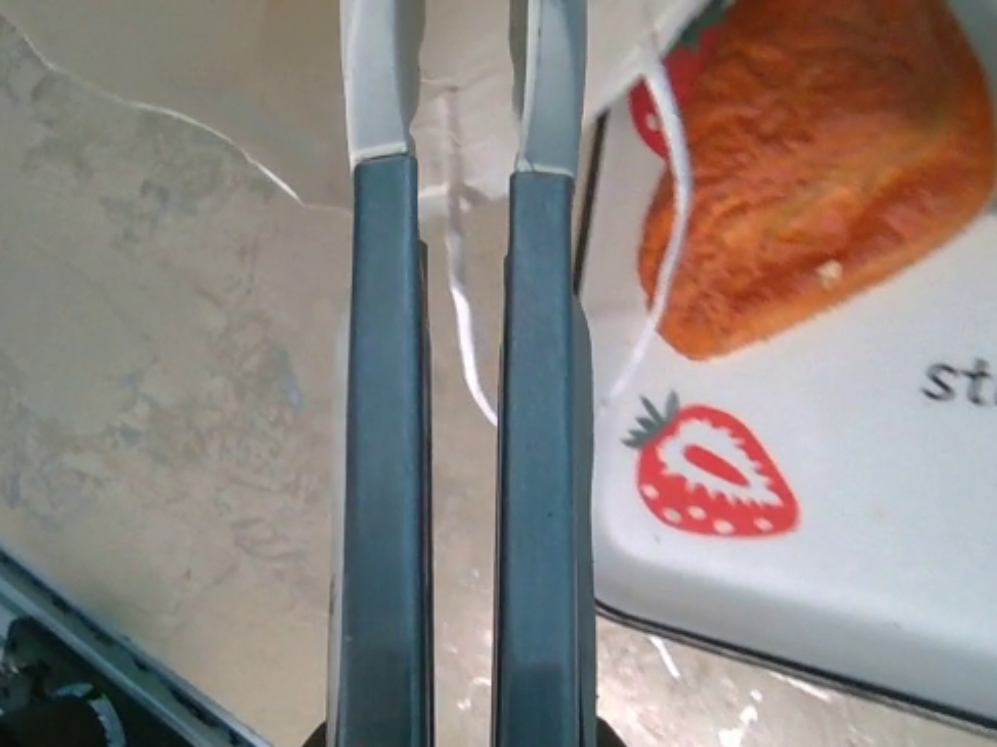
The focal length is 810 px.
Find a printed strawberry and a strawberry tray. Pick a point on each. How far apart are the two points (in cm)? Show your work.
Printed strawberry: at (707, 479), depth ≈ 29.3 cm
Strawberry tray: at (856, 502), depth ≈ 26.9 cm
Difference across the image ≈ 4.4 cm
Depth difference = 29.3 - 26.9 = 2.4 cm
Distance = √(difference across the image² + depth difference²) = √(4.4² + 2.4²) = 5.0 cm
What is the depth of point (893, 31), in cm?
22.4
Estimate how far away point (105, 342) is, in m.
0.470
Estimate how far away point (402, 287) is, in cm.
8.2
